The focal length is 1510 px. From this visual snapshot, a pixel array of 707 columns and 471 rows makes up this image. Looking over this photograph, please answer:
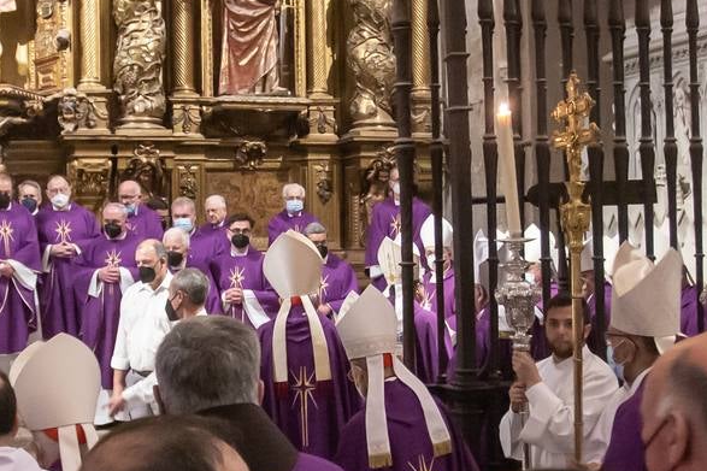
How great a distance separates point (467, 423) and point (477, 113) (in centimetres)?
847

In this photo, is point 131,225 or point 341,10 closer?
point 131,225

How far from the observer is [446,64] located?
5.65 m

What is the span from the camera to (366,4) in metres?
15.7

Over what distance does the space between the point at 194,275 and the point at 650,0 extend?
6684 millimetres

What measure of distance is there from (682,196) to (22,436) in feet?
30.9

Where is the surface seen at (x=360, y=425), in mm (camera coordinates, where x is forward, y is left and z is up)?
(5642, -26, -711)

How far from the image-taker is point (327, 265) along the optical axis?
12.7 m

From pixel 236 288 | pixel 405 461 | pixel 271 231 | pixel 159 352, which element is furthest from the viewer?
pixel 271 231

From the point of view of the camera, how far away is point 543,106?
5.67m

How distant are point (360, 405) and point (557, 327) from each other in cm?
214

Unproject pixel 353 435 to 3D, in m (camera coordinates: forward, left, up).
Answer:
(5.66, 0.00, -0.75)

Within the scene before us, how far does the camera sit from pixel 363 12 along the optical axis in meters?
15.7

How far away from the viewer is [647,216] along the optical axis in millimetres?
5828

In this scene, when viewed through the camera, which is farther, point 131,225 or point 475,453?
point 131,225

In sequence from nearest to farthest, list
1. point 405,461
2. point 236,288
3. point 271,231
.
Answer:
1. point 405,461
2. point 236,288
3. point 271,231

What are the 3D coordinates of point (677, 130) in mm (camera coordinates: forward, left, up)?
(14129, -2945, 951)

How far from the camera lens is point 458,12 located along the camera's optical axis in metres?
5.58

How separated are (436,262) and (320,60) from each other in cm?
1013

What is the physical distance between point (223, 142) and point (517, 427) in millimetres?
9571

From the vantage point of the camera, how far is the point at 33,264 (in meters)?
12.6

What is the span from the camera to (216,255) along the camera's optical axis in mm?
13167

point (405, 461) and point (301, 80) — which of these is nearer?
point (405, 461)
